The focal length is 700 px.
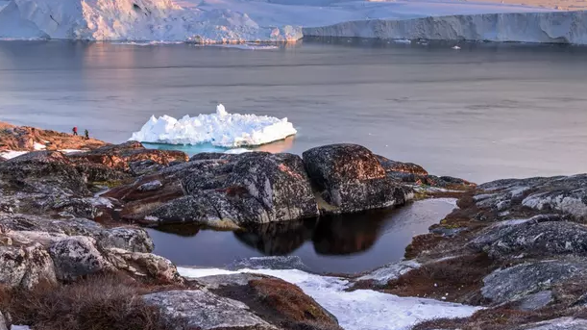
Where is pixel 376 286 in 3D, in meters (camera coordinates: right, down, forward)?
(3.75, 5.46, 31.67)

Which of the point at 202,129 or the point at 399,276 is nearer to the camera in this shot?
the point at 399,276

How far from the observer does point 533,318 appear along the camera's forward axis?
2103cm

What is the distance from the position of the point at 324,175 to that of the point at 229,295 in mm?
27102

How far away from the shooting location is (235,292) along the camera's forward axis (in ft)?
81.2

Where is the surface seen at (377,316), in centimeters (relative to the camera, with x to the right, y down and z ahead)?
(298, 534, 2488)

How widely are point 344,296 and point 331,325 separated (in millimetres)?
5709

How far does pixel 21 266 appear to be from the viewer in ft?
65.5

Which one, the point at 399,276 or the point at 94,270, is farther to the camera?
the point at 399,276

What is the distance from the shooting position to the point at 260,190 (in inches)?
1890

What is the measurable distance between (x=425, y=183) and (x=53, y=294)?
42.3 meters

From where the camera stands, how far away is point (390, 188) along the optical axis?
51304mm

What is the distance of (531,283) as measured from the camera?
87.8ft

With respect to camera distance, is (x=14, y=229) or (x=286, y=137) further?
(x=286, y=137)

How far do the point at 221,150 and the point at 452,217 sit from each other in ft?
117

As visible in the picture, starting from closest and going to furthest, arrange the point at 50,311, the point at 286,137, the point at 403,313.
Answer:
the point at 50,311
the point at 403,313
the point at 286,137

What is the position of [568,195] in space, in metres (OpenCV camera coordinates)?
(16.01, 1.79, 40.29)

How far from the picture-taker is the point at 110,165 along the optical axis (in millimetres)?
56667

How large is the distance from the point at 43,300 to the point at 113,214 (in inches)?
1069

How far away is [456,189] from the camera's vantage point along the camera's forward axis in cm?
5598

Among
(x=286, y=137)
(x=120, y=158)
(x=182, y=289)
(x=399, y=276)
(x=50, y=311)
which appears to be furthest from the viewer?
(x=286, y=137)

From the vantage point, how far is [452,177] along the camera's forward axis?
2409 inches

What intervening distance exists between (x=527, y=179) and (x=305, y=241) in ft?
60.3
